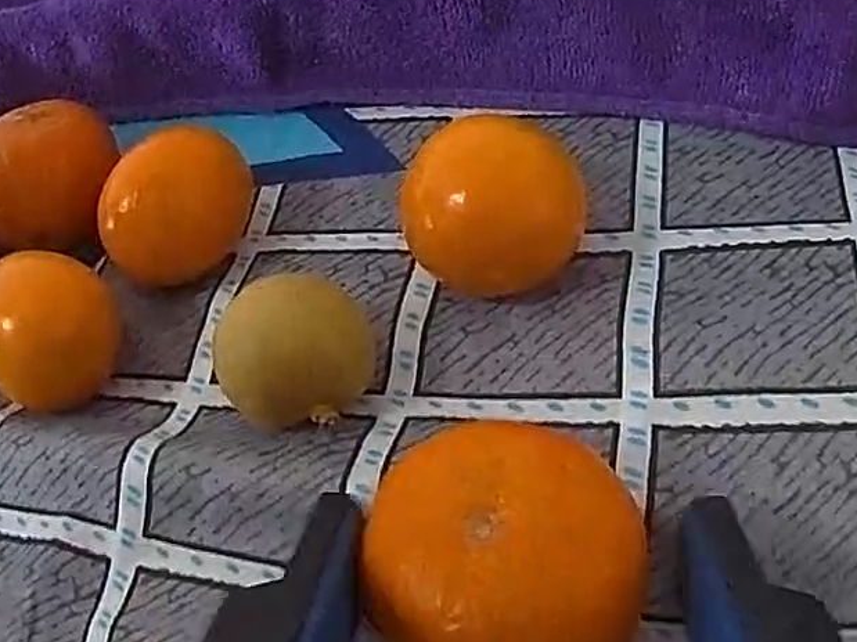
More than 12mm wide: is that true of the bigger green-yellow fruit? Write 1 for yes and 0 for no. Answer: 1
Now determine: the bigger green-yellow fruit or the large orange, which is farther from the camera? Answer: the bigger green-yellow fruit
